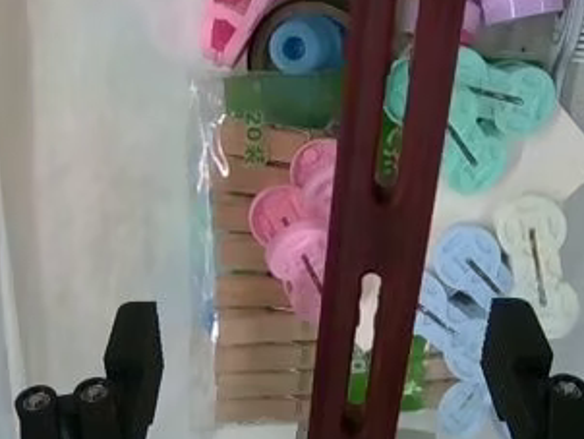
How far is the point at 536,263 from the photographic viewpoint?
11.24 inches

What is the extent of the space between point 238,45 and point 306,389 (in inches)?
5.61

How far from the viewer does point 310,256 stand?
0.284 m

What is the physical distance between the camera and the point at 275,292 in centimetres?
30.0

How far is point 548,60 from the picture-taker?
27.6 cm

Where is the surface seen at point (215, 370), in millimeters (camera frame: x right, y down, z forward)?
(-32, 63, 315)

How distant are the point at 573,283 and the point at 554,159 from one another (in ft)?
0.187

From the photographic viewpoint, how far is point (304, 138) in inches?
11.05

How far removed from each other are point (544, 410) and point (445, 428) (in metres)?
0.173

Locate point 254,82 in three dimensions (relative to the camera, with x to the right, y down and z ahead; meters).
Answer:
(-0.014, -0.050, 0.281)

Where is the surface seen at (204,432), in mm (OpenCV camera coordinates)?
(-40, 96, 337)

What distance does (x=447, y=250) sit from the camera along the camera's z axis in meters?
0.286

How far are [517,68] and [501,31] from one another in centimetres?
1.9

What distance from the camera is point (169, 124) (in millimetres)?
300

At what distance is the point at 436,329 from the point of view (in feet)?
0.969

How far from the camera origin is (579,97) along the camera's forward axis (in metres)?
0.285

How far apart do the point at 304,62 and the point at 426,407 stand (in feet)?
0.489

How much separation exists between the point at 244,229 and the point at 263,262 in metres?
0.015
